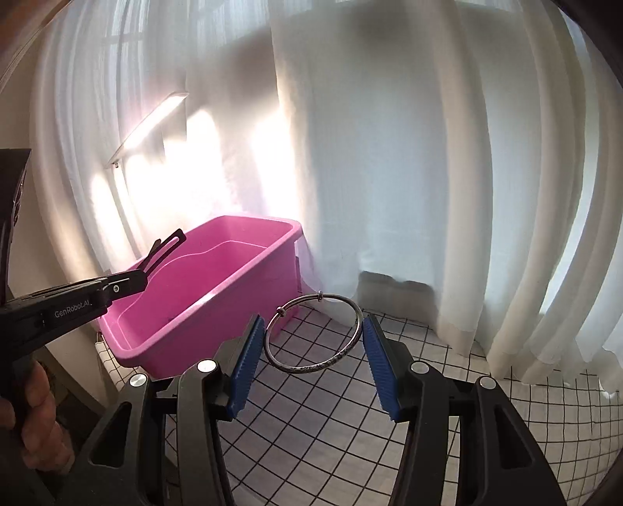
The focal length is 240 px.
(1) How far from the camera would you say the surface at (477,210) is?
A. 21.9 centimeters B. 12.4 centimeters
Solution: A
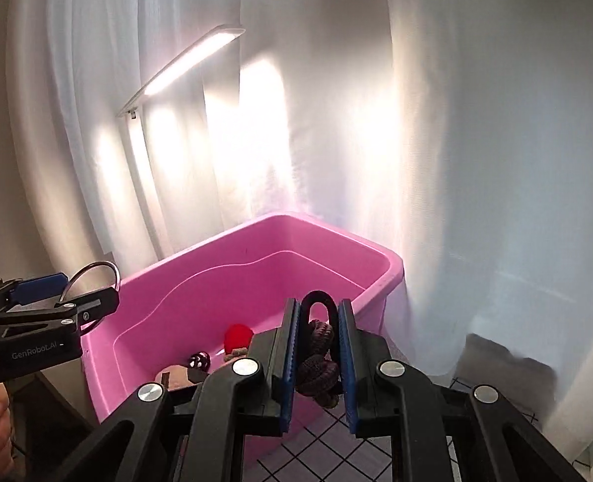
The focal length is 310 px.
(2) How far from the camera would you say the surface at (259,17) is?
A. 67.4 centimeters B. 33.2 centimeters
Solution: B
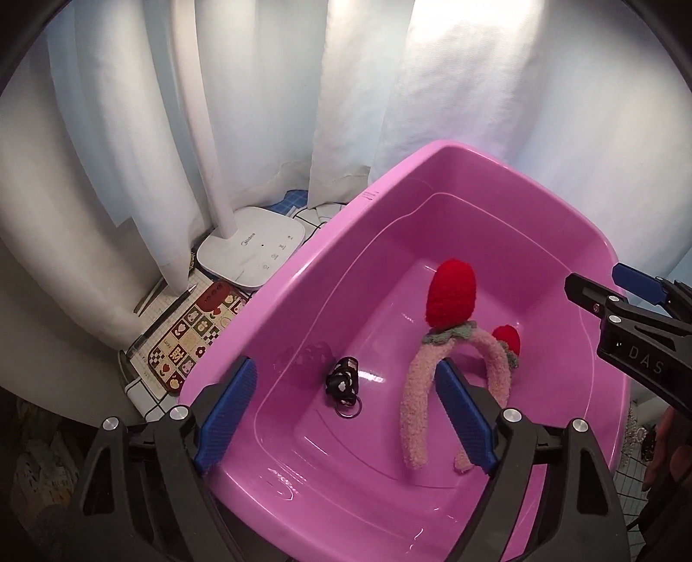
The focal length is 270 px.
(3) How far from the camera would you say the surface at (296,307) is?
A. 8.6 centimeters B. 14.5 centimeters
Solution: B
